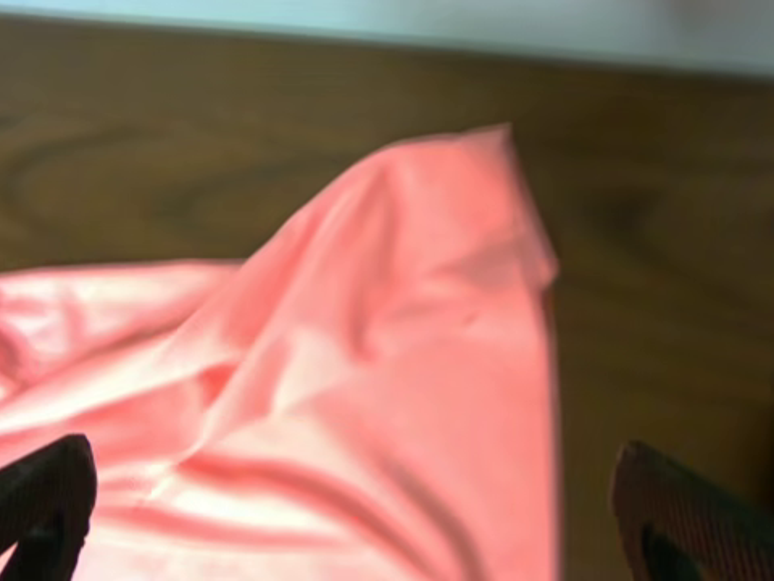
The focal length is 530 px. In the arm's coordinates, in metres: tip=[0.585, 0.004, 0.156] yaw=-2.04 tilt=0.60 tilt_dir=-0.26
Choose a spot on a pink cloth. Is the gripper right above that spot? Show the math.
Pink cloth: pixel (302, 389)
Spot straight below the gripper: (401, 414)
Offset right in the picture ~ -0.048 m
Offset up in the picture ~ 0.011 m
Picture right, in the arm's axes = (cos(yaw), sin(yaw)) = (cos(-2.04), sin(-2.04)) = (-0.452, -0.892)
Picture up, in the arm's axes = (-sin(yaw), cos(yaw)) = (0.892, -0.452)
Move = offset right * picture right + offset up * picture up = -0.048 * (-0.452, -0.892) + 0.011 * (0.892, -0.452) = (0.032, 0.038) m
New position = tip + move = (0.585, 0.004) + (0.032, 0.038) = (0.617, 0.042) m
Distance to move = sqrt(0.032**2 + 0.038**2) = 0.050 m
Lined up (within 0.02 m)? 0.050 >= 0.02, so no
